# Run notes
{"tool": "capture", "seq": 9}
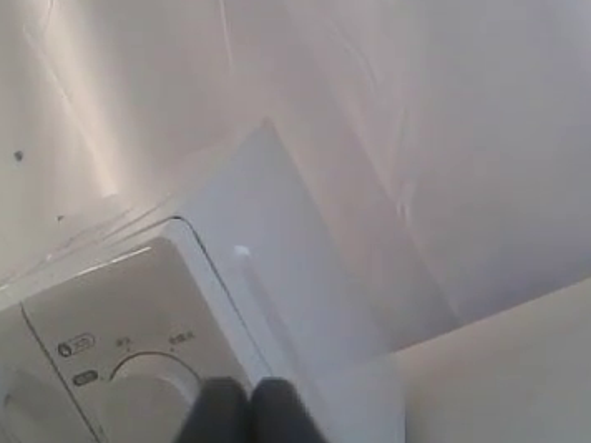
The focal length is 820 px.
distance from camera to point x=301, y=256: 57.4 centimeters
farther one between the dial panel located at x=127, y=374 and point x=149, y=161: Point x=149, y=161
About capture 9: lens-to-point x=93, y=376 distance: 37.4 centimeters
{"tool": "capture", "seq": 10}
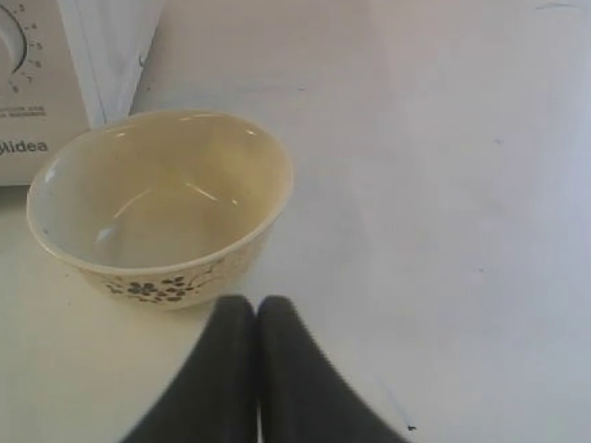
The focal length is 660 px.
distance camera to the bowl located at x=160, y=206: 37.1 centimeters
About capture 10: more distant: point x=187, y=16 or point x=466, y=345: Point x=187, y=16
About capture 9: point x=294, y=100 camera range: 78.7 centimeters
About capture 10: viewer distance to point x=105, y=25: 39.2 centimeters
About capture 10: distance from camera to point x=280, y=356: 9.5 centimeters
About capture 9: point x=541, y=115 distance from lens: 76.8 centimeters
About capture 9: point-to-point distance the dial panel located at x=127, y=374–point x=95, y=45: 50.4 centimeters
